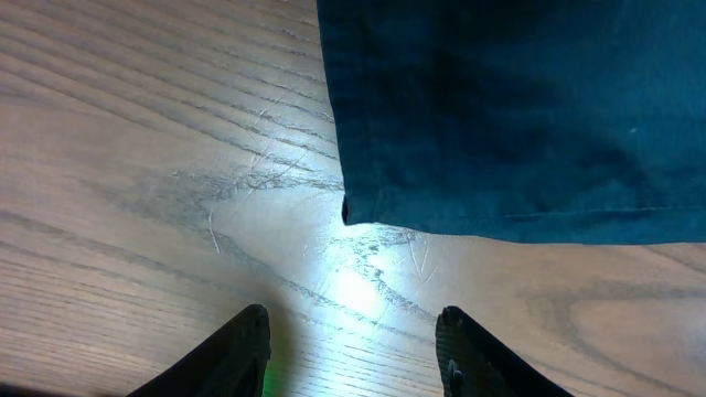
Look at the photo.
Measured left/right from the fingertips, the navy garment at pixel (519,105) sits 69 millimeters to the right.
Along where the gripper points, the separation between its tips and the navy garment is 80 millimeters.
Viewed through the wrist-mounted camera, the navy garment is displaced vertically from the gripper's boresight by 42 millimeters up.
